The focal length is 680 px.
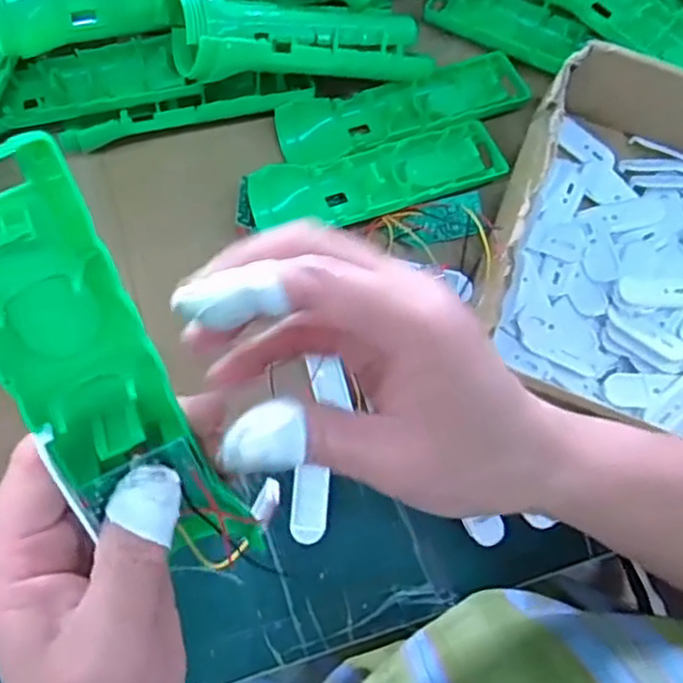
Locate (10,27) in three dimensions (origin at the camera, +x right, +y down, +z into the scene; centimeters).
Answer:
(-18.6, -17.7, 35.6)

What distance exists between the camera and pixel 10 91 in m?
0.402

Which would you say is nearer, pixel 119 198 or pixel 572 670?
pixel 572 670

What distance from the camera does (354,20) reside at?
408 millimetres

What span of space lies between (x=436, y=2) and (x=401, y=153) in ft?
0.440

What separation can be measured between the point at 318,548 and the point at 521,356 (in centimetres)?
16.2

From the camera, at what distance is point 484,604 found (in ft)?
1.097

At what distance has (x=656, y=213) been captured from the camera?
1.458ft

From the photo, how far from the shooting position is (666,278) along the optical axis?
0.432m

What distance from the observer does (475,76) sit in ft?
1.474

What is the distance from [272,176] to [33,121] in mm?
154

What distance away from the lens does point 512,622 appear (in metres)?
0.294

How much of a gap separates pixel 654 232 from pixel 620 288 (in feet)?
0.155

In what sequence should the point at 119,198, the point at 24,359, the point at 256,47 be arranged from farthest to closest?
the point at 119,198
the point at 256,47
the point at 24,359

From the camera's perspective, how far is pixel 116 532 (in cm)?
20.0

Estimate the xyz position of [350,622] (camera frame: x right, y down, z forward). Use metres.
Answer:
(0.003, 0.157, 0.401)

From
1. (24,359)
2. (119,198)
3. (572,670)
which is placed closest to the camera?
(24,359)

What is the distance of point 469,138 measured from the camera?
43.6 centimetres

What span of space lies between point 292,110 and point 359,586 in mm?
290

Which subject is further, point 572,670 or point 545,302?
point 545,302

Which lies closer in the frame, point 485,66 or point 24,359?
point 24,359

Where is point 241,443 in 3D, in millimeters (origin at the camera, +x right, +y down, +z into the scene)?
(-30, 29, 199)

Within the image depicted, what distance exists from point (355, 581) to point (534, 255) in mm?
223
